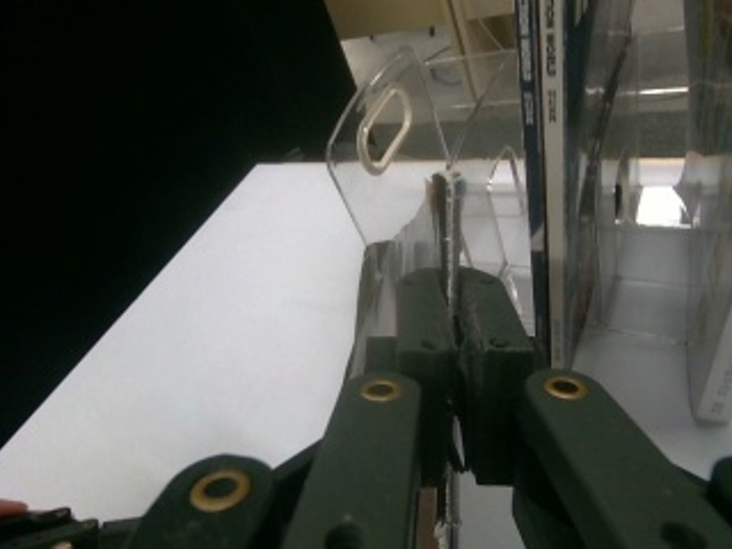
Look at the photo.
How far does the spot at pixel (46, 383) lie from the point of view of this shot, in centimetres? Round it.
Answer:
About 125 cm.
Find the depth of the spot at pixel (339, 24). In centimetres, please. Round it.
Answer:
About 179 cm.
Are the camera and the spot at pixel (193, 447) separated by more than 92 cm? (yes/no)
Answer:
No.
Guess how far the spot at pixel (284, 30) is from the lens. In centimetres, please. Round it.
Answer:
About 142 cm.
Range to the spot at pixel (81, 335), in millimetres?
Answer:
About 1305 mm.
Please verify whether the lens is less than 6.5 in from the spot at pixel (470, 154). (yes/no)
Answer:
No.
